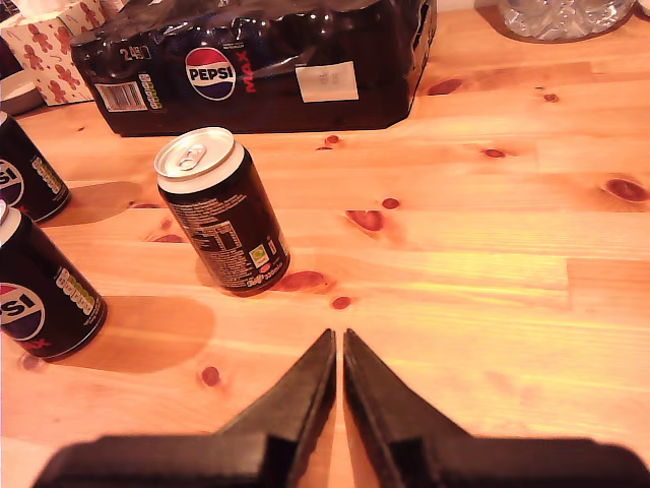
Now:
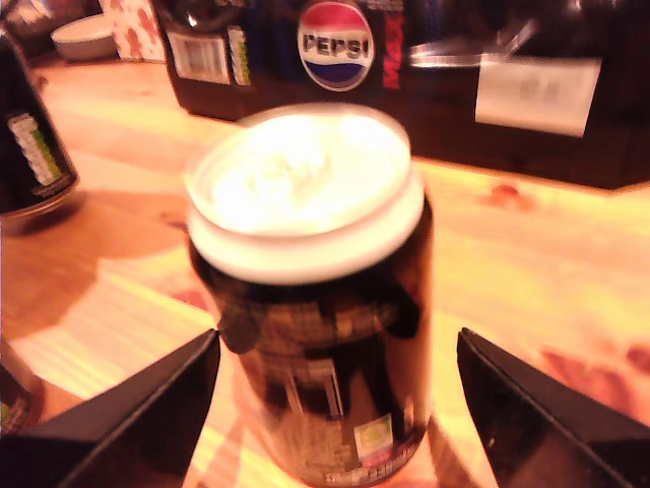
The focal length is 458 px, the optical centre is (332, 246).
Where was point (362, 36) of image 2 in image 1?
[225, 64]
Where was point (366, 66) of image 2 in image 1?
[232, 82]
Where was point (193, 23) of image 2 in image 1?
[113, 75]
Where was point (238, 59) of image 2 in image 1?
[149, 92]
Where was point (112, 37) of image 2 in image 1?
[36, 90]
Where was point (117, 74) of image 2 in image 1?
[52, 119]
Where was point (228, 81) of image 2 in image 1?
[145, 108]
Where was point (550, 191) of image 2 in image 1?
[355, 133]
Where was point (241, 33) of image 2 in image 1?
[147, 75]
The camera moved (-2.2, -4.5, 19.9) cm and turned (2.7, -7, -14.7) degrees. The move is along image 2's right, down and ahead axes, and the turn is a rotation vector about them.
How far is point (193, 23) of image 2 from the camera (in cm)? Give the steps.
Match in image 1: (113, 75)
Lens distortion: small
With the camera's turn undone = (113, 75) rotated by (-2.7, 7, 14.7) degrees = (225, 66)
Shift in y = 66 - 23 = 43 px
Pixels from centre = 66 - 246 = -180 px
Depth = (focal length * move down - pixels from centre * move ahead) / shift = (458 * (-4.5) - (-180) * 19.9) / 43 = (-2061 - (-3582)) / 43 = 1521 / 43 = 35.4 cm
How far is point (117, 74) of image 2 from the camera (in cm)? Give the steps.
Match in image 1: (52, 119)
Lens distortion: small
With the camera's turn undone = (52, 119) rotated by (-2.7, 7, 14.7) degrees = (161, 93)
Shift in x = 161 - 117 = 44 px
Pixels from centre = 161 - 332 = -171 px
Depth = (focal length * move right - pixels from centre * move ahead) / shift = (458 * (-2.2) - (-171) * 19.9) / 44 = (-1007.6 - (-3402.9)) / 44 = 2395.3 / 44 = 54.4 cm
